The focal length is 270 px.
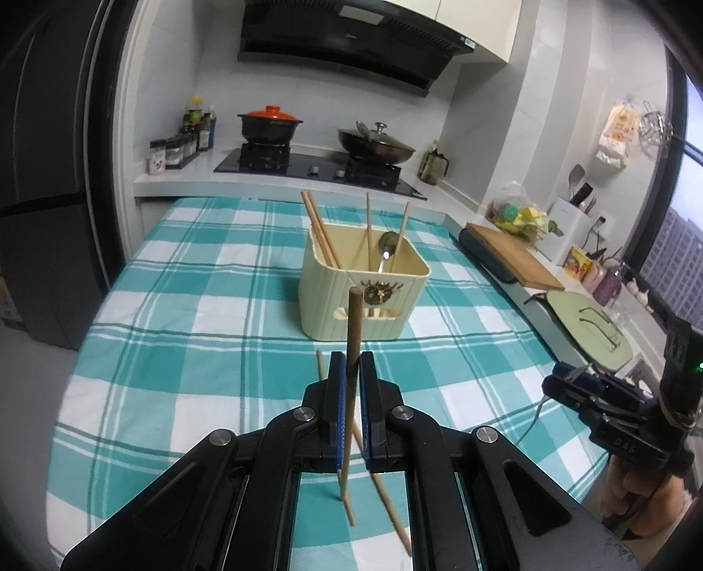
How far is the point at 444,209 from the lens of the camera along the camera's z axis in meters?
0.900

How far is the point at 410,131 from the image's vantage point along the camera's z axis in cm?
118.5

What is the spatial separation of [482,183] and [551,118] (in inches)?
18.41

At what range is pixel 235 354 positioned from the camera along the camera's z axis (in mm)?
320

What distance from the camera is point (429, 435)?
6.4cm

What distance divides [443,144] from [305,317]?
4.153 ft

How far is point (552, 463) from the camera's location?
0.257m

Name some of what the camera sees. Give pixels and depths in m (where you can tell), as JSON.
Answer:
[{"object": "checked tablecloth", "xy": [198, 334], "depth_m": 0.326}, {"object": "cream utensil holder", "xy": [370, 303], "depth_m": 0.344}, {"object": "spoon", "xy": [386, 250], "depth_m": 0.431}, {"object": "wooden chopstick", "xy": [353, 325]}]

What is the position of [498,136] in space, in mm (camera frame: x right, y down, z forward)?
(598, -615, 835)

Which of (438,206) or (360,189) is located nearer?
(360,189)

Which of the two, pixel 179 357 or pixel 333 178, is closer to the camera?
pixel 179 357

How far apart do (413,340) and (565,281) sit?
72.0 cm

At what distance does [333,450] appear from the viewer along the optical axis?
0.064 m

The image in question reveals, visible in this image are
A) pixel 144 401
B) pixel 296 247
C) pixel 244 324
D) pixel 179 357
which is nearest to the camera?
pixel 144 401

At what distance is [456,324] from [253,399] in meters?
0.373

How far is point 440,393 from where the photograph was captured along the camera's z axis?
13.65 inches

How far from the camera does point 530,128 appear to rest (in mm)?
775

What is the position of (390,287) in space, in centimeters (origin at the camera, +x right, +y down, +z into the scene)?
(5.2, -0.4, 33.6)
